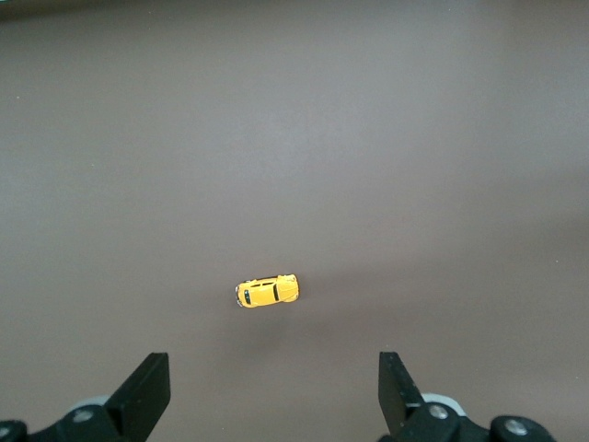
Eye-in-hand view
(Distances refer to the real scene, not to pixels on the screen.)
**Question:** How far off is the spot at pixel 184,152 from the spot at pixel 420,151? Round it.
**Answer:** about 41 cm

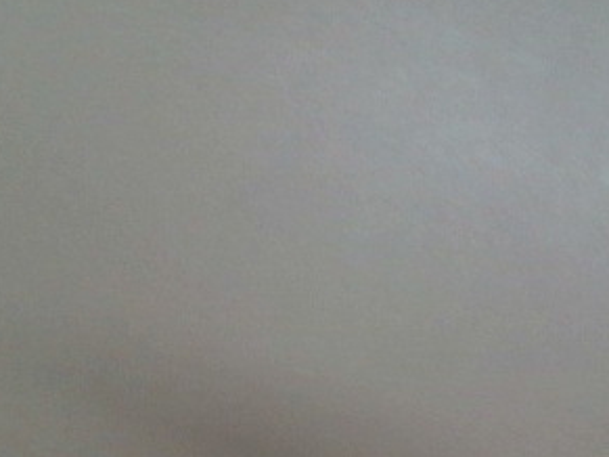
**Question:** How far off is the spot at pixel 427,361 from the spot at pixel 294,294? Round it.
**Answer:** about 10 cm

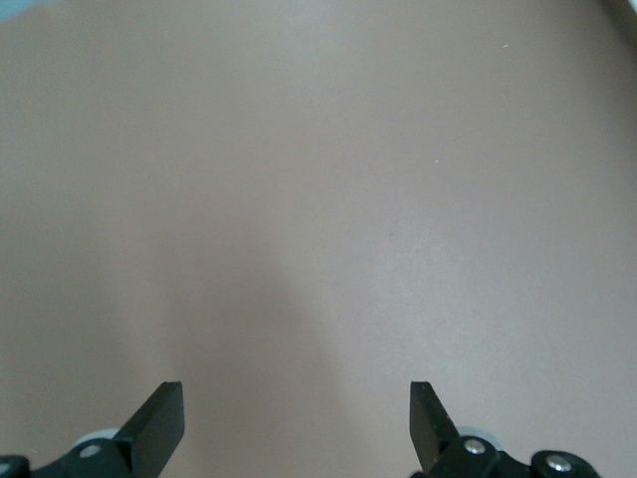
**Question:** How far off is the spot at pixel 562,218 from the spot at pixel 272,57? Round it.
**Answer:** about 38 cm

